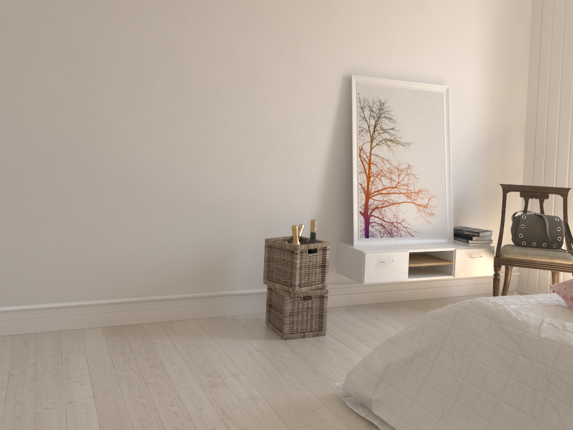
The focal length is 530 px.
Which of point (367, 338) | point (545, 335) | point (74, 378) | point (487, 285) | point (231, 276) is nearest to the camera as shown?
point (545, 335)

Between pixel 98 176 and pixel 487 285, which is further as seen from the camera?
pixel 487 285

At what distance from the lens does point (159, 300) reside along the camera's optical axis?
3.26 metres

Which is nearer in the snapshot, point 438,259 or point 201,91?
point 201,91

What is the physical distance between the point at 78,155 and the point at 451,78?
8.94ft

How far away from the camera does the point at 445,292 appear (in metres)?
4.18

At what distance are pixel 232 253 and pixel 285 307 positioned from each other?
0.57 metres

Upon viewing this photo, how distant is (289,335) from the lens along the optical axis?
3097mm

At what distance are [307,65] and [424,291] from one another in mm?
1901

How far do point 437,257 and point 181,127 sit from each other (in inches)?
80.7

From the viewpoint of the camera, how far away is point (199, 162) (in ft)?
10.7

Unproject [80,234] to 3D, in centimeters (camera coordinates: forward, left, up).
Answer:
(304, 117, -11)

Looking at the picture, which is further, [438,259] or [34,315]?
[438,259]

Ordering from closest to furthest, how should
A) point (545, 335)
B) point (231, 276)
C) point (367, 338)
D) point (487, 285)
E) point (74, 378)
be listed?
point (545, 335), point (74, 378), point (367, 338), point (231, 276), point (487, 285)

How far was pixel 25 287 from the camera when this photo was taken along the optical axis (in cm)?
296

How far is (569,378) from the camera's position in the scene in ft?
5.49

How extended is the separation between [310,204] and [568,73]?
2.24 metres

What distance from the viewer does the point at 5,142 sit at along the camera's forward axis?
281cm

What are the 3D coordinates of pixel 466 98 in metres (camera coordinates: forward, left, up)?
(4.07, -1.39, 0.90)

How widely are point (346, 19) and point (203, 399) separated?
101 inches

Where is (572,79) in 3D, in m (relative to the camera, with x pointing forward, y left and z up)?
(3.95, -2.15, 1.02)

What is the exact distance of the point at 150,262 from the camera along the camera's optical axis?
3.22 metres

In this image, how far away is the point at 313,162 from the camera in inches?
141
